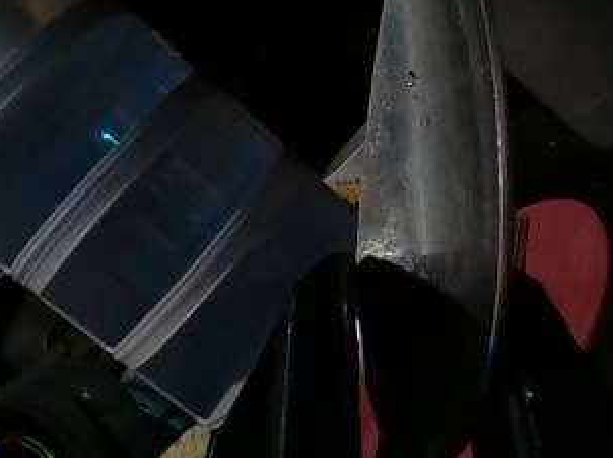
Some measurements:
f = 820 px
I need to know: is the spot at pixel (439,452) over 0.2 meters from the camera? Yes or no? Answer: No
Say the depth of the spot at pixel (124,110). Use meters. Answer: Roughly 0.622 meters
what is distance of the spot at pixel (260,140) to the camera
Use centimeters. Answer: Roughly 66.4 centimeters
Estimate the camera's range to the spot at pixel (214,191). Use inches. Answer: Roughly 24.7 inches
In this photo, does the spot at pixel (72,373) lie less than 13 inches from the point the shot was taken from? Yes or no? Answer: No
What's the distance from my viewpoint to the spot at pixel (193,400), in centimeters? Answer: Roughly 65.0 centimeters
